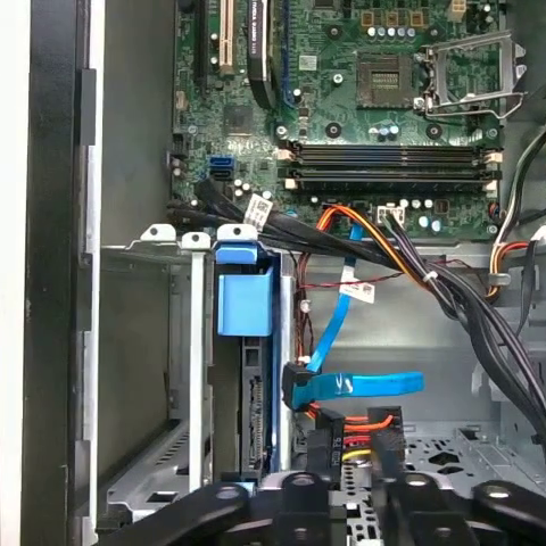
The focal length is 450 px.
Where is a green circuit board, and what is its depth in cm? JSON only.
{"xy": [329, 50], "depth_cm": 33.7}
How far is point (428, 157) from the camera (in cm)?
32.4
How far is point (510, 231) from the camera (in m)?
0.325
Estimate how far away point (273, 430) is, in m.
0.204
